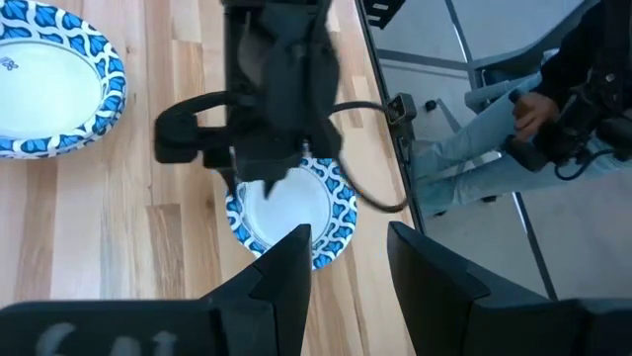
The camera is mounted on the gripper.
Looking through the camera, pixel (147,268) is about 38 cm away.
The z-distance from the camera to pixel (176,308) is 3 cm.
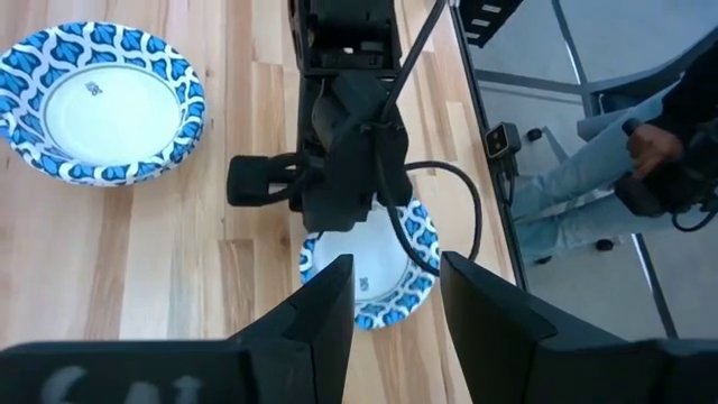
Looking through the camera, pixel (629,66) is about 242 cm away.
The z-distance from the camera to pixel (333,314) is 7 cm.
